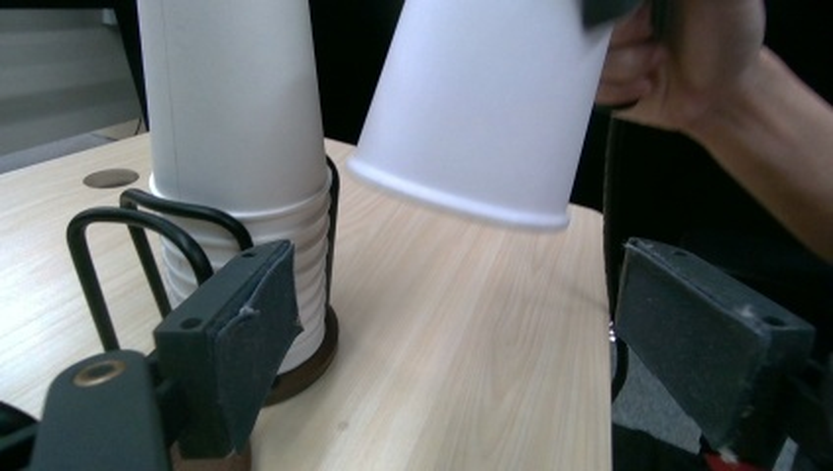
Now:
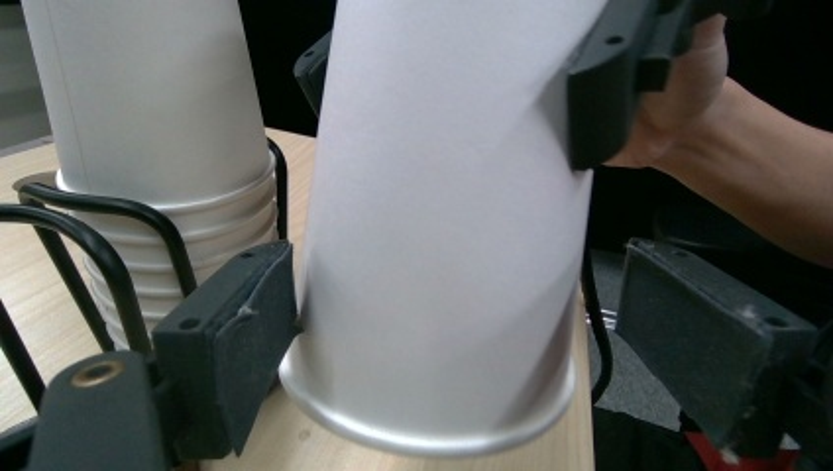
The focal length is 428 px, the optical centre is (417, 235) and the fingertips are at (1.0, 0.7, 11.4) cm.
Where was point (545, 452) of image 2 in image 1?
[566, 444]
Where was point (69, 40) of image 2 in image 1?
[179, 72]
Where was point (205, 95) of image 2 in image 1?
[281, 119]
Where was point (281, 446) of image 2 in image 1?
[323, 434]
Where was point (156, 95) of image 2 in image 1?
[242, 119]
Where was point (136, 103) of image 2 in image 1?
[226, 125]
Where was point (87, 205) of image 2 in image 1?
[176, 210]
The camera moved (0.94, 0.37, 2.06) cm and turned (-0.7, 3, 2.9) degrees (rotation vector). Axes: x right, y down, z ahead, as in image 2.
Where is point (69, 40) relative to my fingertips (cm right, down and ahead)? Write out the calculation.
Same point in image 1: (179, 72)
Lens distortion: small
With the camera's turn undone = (179, 72) rotated by (0.7, -3, -2.9) degrees = (139, 74)
Disparity in x = 139 − 69 = 70 px
Pixels from centre = 139 − 417 = -278 px
Depth = (focal length × move right − pixels from centre × move ahead) / disparity = (428 × 0.94 − (-278) × 2.06) / 70 = (402.32 − (-572.68)) / 70 = 975 / 70 = 13.9 cm
Right of the camera = (x − centre x) × depth / focal length = (69 − 417) × 13.9 / 428 = -11.3 cm
Down from the camera = (y − centre y) × depth / focal length = (40 − 235) × 13.9 / 428 = -6.3 cm
From the fingertips = (right, down, depth) − fingertips = (-11.3, -6.3, 13.9) − (1.0, 0.7, 11.4) = (-12.3, -7.0, 2.5) cm
Is that point where the fingertips would close? no
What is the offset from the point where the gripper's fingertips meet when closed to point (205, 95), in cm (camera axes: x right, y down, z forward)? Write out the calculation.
Same point in image 1: (281, 119)
Lens distortion: small
With the camera's turn undone = (281, 119) rotated by (0.7, -3, -2.9) degrees = (249, 119)
Disparity in x = 249 − 205 = 44 px
Pixels from centre = 249 − 417 = -168 px
Depth = (focal length × move right − pixels from centre × move ahead) / disparity = (428 × 0.94 − (-168) × 2.06) / 44 = (402.32 − (-346.08)) / 44 = 748.4 / 44 = 17.0 cm
Right of the camera = (x − centre x) × depth / focal length = (205 − 417) × 17.0 / 428 = -8.4 cm
Down from the camera = (y − centre y) × depth / focal length = (95 − 235) × 17.0 / 428 = -5.6 cm
From the fingertips = (right, down, depth) − fingertips = (-8.4, -5.6, 17.0) − (1.0, 0.7, 11.4) = (-9.4, -6.3, 5.6) cm
Is that point where the fingertips would close? no
